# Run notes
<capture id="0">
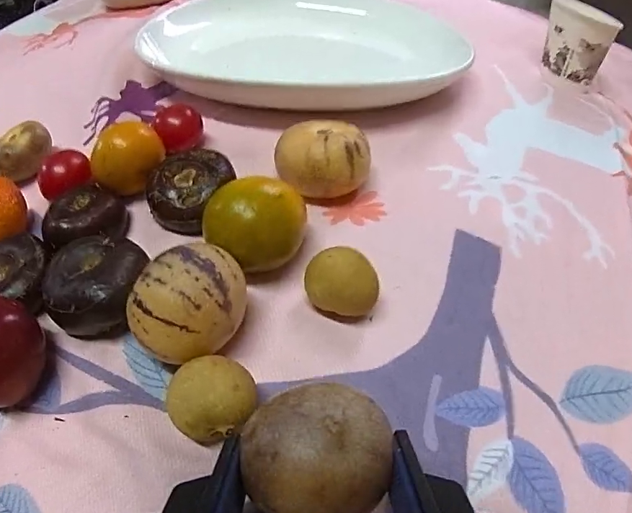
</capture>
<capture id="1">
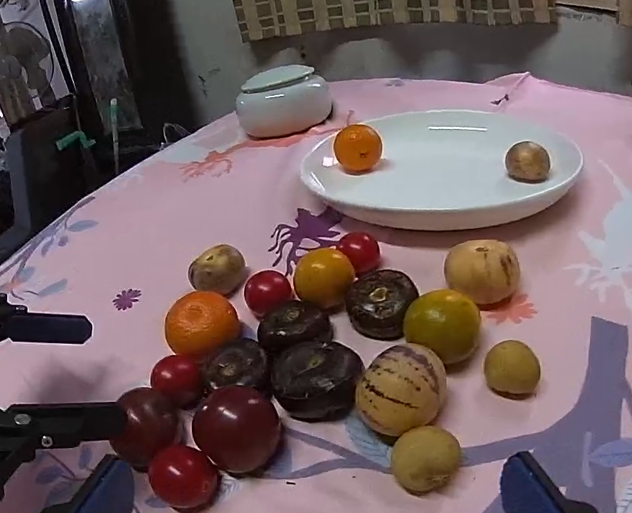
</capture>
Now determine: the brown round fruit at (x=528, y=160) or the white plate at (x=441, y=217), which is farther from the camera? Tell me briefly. The brown round fruit, it's more distant.
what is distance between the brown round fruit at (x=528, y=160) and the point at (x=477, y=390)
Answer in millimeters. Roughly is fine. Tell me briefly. About 231 millimetres.
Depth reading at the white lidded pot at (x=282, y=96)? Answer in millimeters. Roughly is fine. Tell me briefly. Somewhere near 582 millimetres.
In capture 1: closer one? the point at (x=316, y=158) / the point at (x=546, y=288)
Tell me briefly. The point at (x=546, y=288) is the nearer one.
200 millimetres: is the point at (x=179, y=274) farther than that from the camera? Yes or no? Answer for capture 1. yes
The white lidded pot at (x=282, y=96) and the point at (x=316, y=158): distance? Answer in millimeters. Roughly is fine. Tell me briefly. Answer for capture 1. I get 202 millimetres.
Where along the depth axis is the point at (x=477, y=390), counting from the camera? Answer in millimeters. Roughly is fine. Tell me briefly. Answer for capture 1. Close to 199 millimetres.
